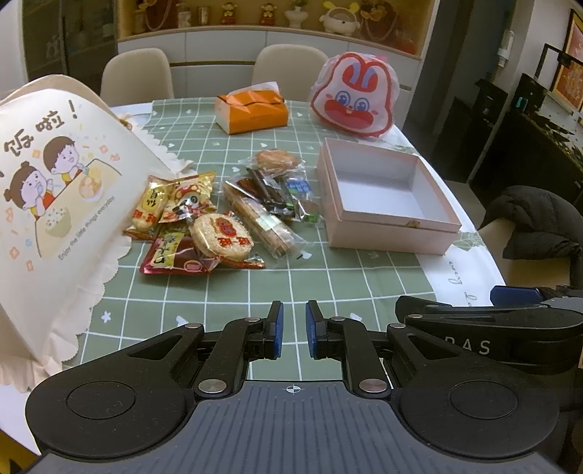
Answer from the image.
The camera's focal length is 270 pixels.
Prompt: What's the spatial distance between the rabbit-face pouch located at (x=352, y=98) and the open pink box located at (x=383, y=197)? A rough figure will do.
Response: The distance is about 27 centimeters.

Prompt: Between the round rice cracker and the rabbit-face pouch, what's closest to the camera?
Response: Pretty sure it's the round rice cracker.

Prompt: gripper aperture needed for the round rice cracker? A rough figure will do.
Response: I'd say 8 centimeters.

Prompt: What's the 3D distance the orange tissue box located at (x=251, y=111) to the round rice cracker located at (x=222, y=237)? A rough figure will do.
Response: Best guess: 35 centimeters.

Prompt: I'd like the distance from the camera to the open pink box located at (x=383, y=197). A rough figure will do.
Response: I'd say 47 centimeters.

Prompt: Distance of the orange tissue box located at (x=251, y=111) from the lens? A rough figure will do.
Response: The orange tissue box located at (x=251, y=111) sits about 54 centimeters away.

